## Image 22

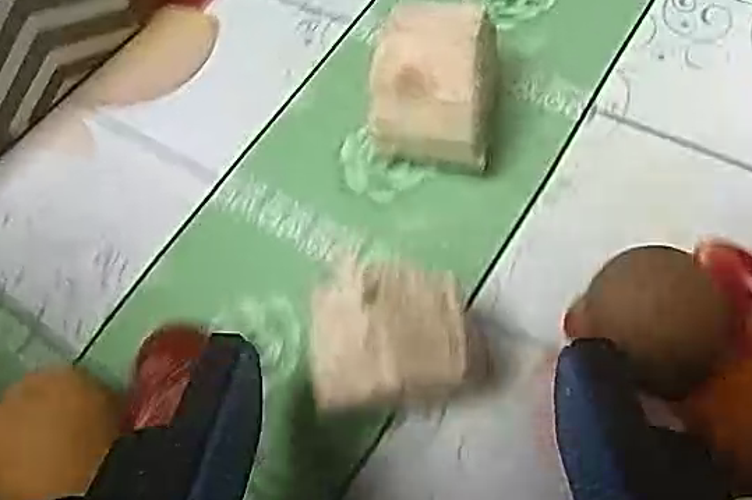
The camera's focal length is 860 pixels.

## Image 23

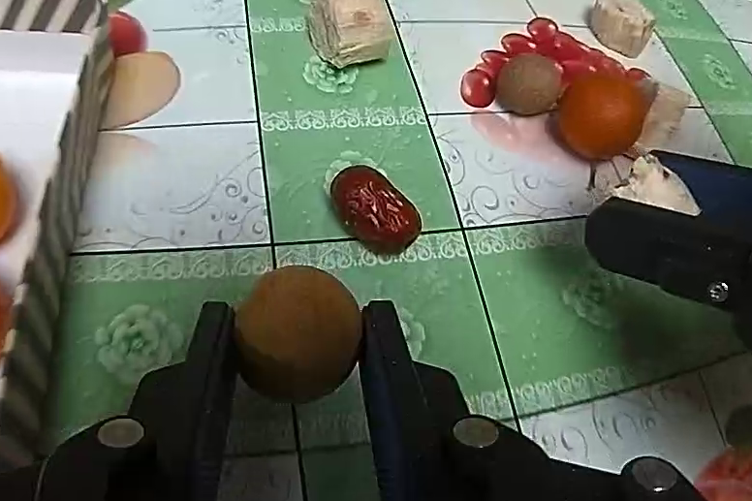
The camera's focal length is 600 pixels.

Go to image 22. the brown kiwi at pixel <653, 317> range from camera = 11.9 cm
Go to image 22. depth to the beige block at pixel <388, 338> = 11.7 cm
